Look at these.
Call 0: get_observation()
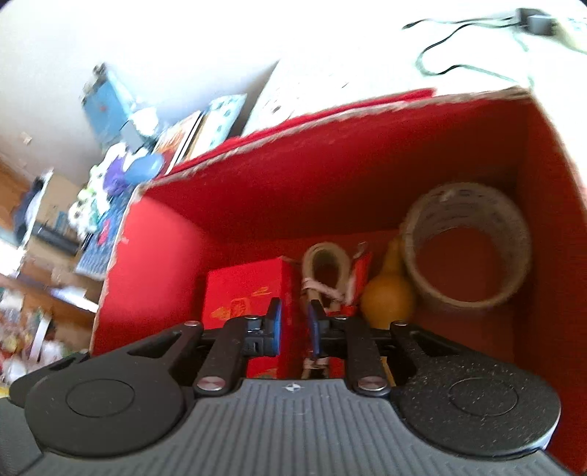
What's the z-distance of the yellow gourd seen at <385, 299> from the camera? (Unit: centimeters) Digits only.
17
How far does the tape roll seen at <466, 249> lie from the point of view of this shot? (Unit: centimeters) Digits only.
18
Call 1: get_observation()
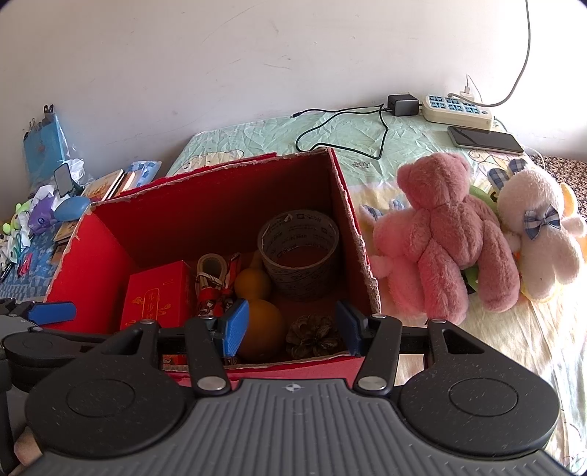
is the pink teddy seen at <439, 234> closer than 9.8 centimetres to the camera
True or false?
False.
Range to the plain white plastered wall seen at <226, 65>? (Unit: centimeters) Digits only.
51
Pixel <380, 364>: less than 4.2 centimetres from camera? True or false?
False.
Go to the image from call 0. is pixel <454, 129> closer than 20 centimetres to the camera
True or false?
True.
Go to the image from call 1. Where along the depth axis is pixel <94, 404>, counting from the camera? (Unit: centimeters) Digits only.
4
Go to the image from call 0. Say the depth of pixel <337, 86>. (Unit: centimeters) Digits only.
35
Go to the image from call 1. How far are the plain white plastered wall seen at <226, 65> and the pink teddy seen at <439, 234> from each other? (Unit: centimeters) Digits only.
56
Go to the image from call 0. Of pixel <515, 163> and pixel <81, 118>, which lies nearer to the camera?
pixel <515, 163>
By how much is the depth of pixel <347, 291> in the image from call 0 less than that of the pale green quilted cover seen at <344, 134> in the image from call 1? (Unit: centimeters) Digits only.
31
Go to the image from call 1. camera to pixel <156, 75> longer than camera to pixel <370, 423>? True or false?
True.
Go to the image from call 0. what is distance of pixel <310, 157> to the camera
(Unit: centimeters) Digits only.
15
